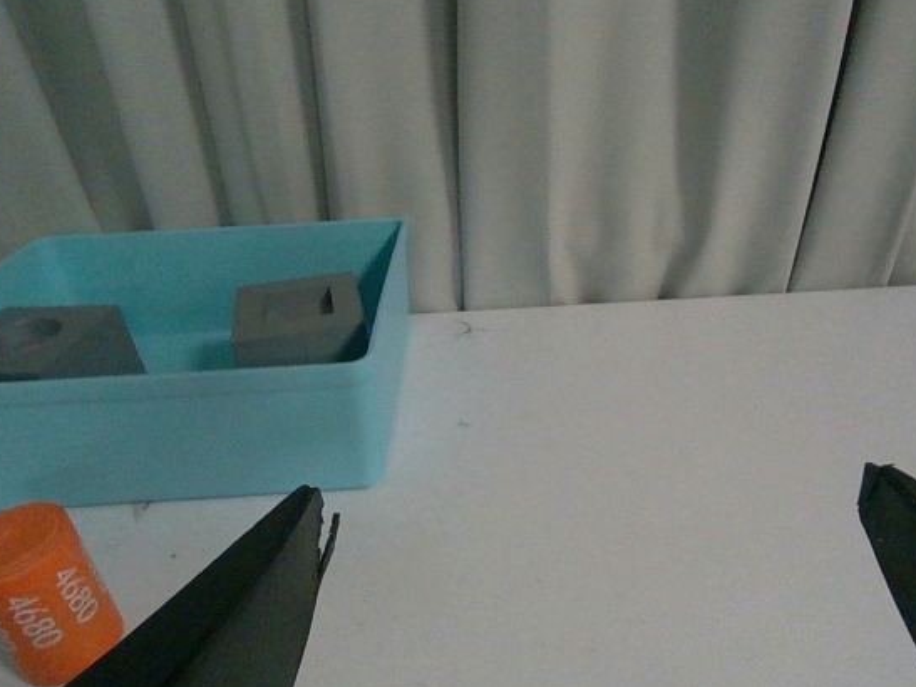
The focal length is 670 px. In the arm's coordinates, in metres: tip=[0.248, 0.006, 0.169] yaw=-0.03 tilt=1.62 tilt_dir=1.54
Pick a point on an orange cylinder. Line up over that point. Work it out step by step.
Orange cylinder: pixel (39, 590)
Where the gripper would land: below the picture
Gap right in the picture ≈ -0.226 m
Gap up in the picture ≈ 0.132 m
Picture right, in the arm's axes = (cos(yaw), sin(yaw)) = (cos(-0.03), sin(-0.03)) = (1.000, -0.030)
Picture up, in the arm's axes = (-sin(yaw), cos(yaw)) = (0.030, 1.000)
Move = gap right * picture right + gap up * picture up = -0.226 * (1.000, -0.030) + 0.132 * (0.030, 1.000) = (-0.222, 0.139) m
Target = tip + move = (0.248, 0.006) + (-0.222, 0.139) = (0.026, 0.145) m
Length of the move = sqrt((-0.222)^2 + 0.139^2) = 0.262 m
Lined up before the move (within 0.02 m)? 0.262 >= 0.02, so no
